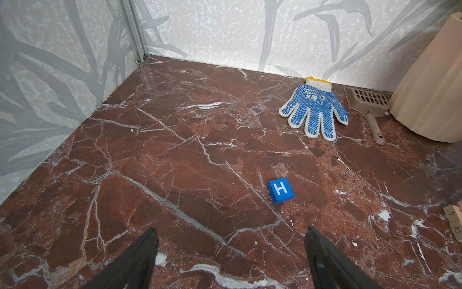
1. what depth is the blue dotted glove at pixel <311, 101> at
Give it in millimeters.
Around 407 mm.
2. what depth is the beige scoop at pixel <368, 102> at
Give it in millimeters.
Around 395 mm.
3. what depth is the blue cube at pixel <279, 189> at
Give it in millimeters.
Around 247 mm.
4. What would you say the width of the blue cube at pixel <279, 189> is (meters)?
0.033 m wide.
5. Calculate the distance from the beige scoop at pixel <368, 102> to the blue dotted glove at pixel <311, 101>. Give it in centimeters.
Best guess: 13.3 cm.
